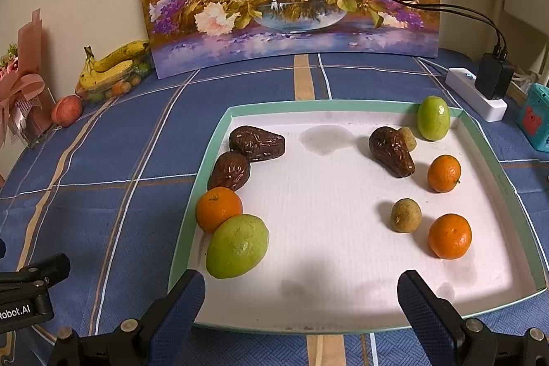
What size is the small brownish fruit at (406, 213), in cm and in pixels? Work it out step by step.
Real size ≈ 2.7 cm
Edges: (403, 233), (409, 198)
Apparent size = √((409 − 403)² + (233 − 198)²) = 36 px
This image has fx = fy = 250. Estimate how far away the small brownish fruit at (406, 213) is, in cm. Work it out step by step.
Depth = focal length × real size ÷ apparent size = 250 × 2.7 ÷ 36 = 18.8 cm
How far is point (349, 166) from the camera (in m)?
0.242
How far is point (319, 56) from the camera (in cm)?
40.8
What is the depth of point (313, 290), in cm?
17.4
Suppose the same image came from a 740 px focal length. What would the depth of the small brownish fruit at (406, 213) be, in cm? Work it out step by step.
Depth = focal length × real size ÷ apparent size = 740 × 2.7 ÷ 36 = 55.5 cm
